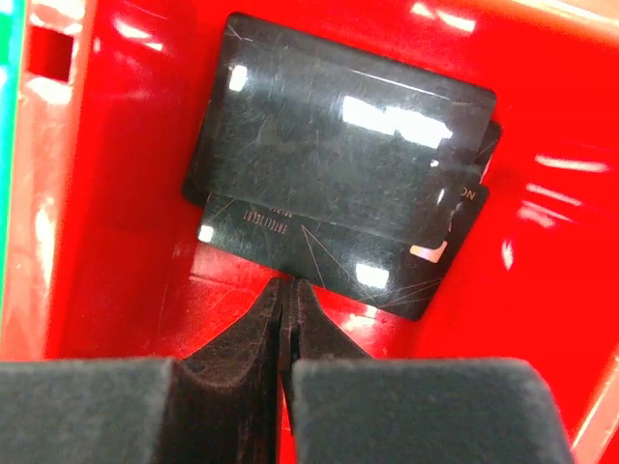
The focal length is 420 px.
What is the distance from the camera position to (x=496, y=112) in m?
0.126

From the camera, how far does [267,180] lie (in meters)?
0.130

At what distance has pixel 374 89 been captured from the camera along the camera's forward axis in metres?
0.122

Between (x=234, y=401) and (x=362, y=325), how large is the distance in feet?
0.380

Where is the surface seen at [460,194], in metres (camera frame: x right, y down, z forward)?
(0.047, -0.012, 0.130)

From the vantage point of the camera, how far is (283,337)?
0.093 m

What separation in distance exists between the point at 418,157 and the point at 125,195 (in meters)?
0.082

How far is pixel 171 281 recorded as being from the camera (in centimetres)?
14.5

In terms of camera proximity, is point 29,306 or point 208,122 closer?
point 29,306

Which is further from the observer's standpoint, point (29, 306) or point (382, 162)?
point (382, 162)

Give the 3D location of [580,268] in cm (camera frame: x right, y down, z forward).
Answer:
(6.0, 0.8, 9.2)

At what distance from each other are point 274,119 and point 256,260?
0.047 metres

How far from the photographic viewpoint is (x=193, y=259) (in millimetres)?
147

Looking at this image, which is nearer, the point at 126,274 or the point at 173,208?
the point at 126,274

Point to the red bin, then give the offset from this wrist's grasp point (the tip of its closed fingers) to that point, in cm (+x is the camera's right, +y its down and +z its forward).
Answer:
[137, 251], offset (-3.6, -1.4, -4.3)

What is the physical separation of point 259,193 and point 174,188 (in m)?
0.026

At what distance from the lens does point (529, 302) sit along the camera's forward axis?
4.11 inches

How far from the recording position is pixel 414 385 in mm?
33
